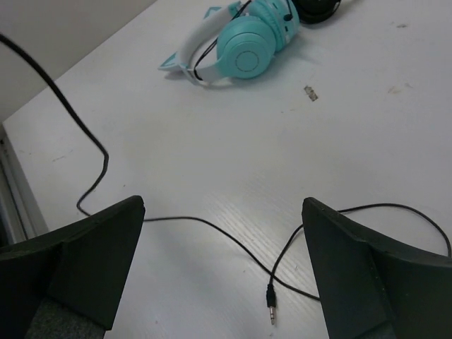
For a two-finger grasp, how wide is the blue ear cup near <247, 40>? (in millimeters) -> about 83 millimeters
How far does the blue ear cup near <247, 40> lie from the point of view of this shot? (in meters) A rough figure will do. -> about 0.37 meters
